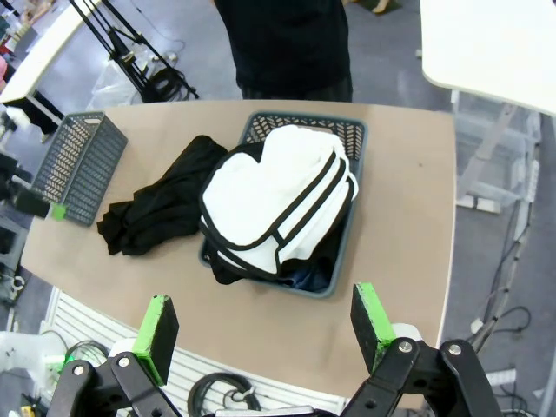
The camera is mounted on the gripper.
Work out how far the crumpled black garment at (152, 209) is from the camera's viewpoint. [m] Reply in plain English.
The depth of the crumpled black garment at (152, 209) is 0.636 m.
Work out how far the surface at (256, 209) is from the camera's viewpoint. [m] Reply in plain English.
The depth of the surface at (256, 209) is 0.404 m.
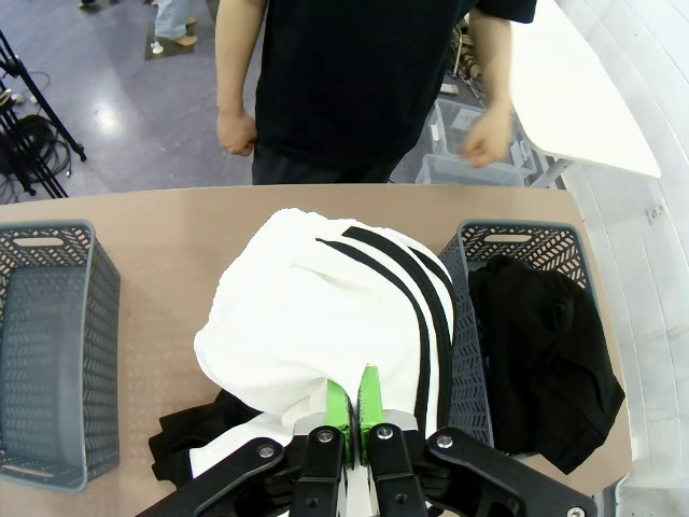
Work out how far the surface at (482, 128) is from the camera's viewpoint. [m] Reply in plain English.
The depth of the surface at (482, 128) is 0.590 m.
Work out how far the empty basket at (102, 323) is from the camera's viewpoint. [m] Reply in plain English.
The depth of the empty basket at (102, 323) is 0.404 m.
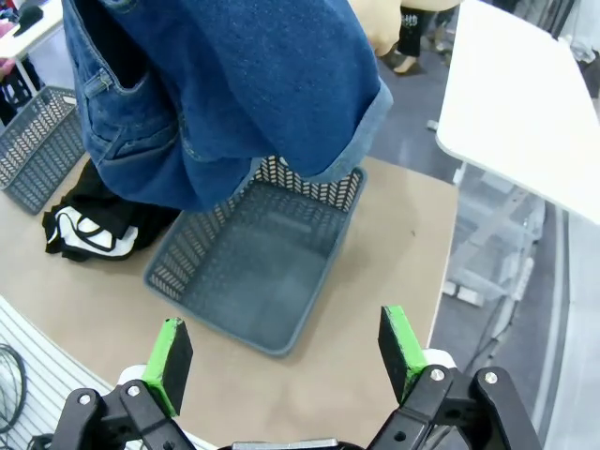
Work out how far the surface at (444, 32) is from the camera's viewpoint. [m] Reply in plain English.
The depth of the surface at (444, 32) is 2.417 m.
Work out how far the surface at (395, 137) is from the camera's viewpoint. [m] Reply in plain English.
The depth of the surface at (395, 137) is 1.897 m.
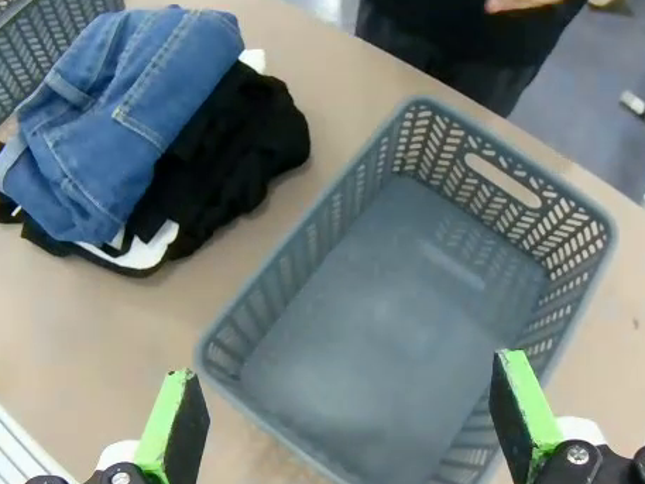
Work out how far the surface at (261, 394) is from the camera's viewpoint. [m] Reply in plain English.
The depth of the surface at (261, 394) is 0.452 m.
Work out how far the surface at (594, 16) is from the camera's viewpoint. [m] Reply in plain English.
The depth of the surface at (594, 16) is 1.908 m.
